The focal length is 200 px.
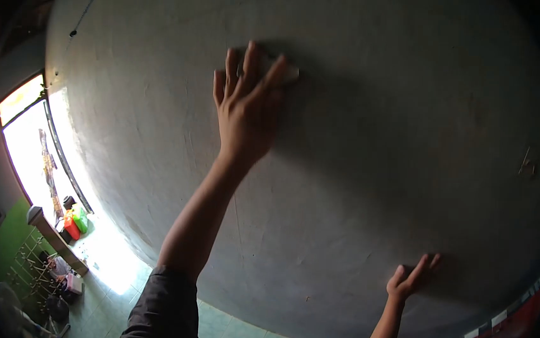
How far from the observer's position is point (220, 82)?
0.267 meters

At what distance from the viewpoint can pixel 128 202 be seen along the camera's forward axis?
76.6 centimetres

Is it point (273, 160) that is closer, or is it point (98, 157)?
point (273, 160)

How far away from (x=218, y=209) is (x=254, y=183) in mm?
93

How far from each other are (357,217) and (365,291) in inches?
11.93

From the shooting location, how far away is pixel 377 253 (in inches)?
13.33

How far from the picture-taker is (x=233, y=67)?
245 millimetres

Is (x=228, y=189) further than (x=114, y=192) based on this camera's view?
No

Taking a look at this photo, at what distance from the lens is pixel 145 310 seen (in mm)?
179

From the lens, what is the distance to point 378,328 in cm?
31.1

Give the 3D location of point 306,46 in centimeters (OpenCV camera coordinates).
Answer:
(4.6, -15.6, 20.9)

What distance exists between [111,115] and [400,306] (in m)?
1.005

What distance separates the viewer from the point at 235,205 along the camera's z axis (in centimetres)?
42.3

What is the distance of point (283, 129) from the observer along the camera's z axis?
0.917 ft

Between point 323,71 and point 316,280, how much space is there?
1.662ft

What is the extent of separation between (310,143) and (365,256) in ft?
0.921

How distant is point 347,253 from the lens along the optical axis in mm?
370

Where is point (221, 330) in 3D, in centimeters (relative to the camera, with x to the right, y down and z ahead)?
(-36.8, 120.7, 106.4)

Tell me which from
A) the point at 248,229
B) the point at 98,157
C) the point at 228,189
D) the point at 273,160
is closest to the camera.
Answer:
the point at 228,189

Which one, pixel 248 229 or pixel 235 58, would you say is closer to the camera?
pixel 235 58

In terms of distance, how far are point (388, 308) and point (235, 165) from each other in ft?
1.632

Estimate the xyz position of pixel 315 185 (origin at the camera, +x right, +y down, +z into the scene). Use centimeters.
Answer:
(7.5, 2.6, 31.8)

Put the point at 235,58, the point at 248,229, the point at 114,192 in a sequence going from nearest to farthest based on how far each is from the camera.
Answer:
the point at 235,58
the point at 248,229
the point at 114,192
